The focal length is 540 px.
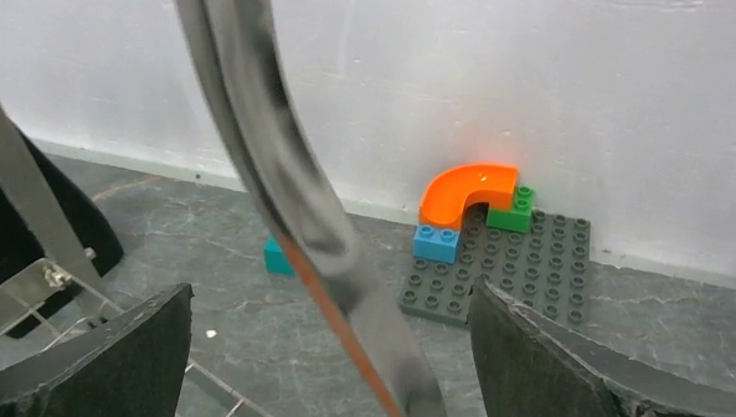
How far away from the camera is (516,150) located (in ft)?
1.390

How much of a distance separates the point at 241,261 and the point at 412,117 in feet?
0.586

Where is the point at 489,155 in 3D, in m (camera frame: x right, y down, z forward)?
(0.095, -0.041, 0.432)

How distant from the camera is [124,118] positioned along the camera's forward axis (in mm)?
526

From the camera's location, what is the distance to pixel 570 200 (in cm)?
43.6

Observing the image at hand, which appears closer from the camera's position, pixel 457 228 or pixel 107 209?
pixel 457 228

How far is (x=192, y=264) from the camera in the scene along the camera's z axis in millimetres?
424

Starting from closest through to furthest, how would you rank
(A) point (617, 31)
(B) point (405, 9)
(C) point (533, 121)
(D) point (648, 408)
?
(D) point (648, 408)
(A) point (617, 31)
(B) point (405, 9)
(C) point (533, 121)

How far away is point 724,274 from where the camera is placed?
420 mm

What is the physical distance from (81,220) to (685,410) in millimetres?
409

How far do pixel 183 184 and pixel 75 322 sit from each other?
0.167 m

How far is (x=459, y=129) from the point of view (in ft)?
1.399

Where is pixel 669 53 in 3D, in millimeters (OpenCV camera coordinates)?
(186, -95, 346)

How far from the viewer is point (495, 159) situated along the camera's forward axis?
0.433 metres

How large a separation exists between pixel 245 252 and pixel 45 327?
0.158 metres

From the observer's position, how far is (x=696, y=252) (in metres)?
0.427

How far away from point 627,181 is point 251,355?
30.3 cm

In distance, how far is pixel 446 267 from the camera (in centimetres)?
40.3

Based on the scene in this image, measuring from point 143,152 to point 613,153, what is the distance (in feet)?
1.413

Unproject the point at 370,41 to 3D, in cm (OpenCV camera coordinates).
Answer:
(0.1, -12.2, 40.0)

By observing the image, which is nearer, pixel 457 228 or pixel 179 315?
pixel 179 315

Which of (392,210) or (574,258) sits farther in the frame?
(392,210)

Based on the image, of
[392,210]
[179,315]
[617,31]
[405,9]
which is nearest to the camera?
[179,315]
